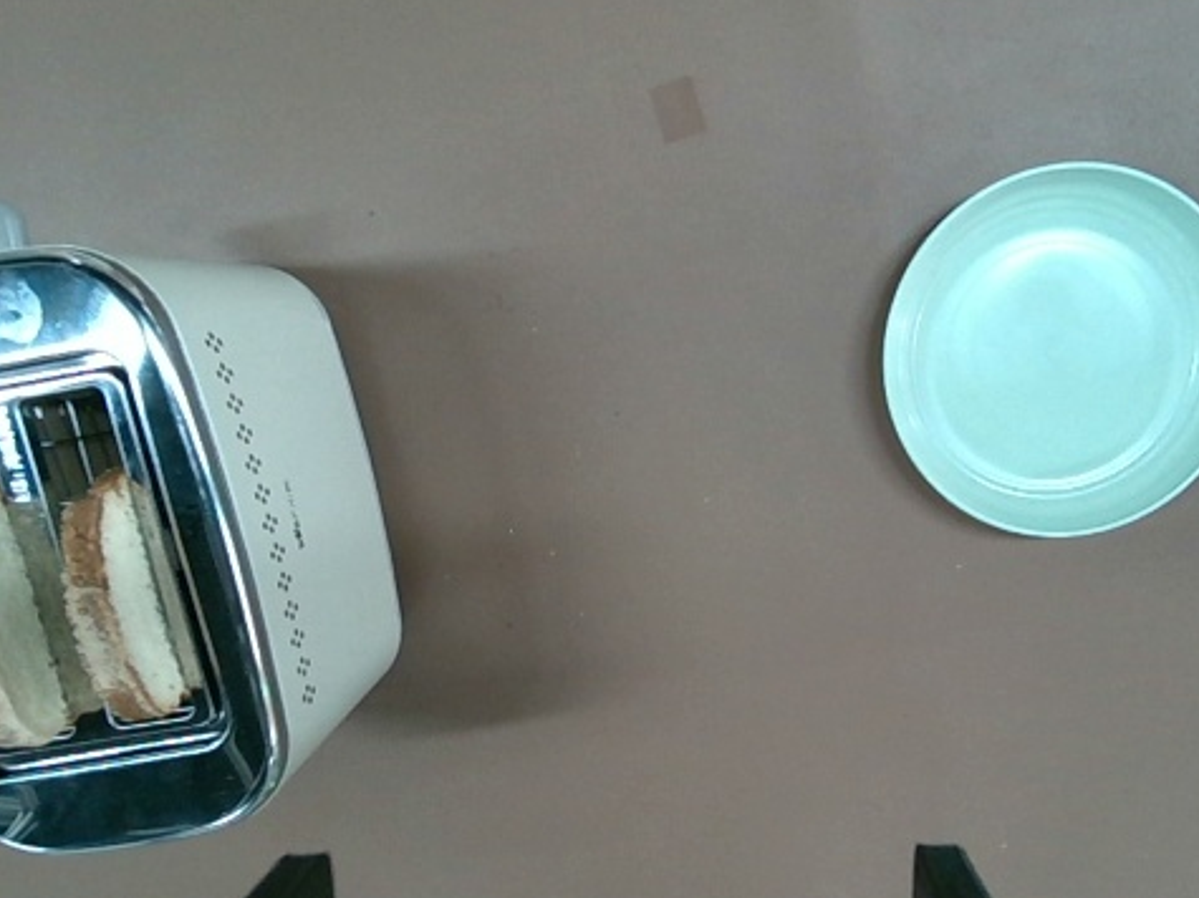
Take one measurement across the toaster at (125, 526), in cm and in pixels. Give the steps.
Physical size ≈ 24.4 cm
Opposite edges: (83, 250), (173, 836)
Size in pixels = √((173 - 83)² + (836 - 250)²) = 593 px
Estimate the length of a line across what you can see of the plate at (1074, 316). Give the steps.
Physical size ≈ 19.9 cm
Opposite edges: (1070, 165), (1070, 536)
Size in pixels = 536 - 165 = 371 px
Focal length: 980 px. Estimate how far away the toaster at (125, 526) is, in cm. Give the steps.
Depth = focal length · physical size / size in pixels = 980 · 24.4 / 593 = 40.3 cm
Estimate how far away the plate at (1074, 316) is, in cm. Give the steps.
Depth = focal length · physical size / size in pixels = 980 · 19.9 / 371 = 52.6 cm
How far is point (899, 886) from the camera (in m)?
0.61
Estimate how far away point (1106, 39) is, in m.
0.51
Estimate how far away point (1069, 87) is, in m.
0.52
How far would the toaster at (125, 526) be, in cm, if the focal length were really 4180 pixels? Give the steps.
Depth = focal length · physical size / size in pixels = 4180 · 24.4 / 593 = 172.0 cm
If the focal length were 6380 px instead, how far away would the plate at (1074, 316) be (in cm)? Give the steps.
Depth = focal length · physical size / size in pixels = 6380 · 19.9 / 371 = 342.2 cm
